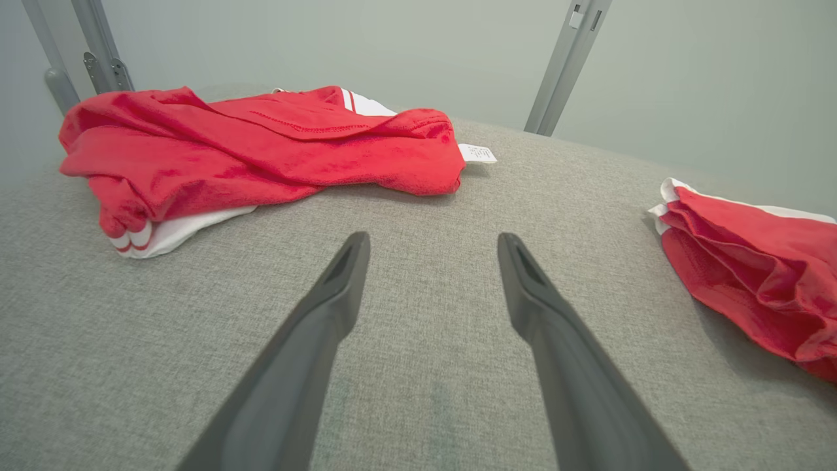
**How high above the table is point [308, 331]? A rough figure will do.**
4 inches

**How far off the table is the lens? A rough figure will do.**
6 inches

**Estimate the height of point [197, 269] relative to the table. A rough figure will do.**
0 inches

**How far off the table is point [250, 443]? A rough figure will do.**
4 inches

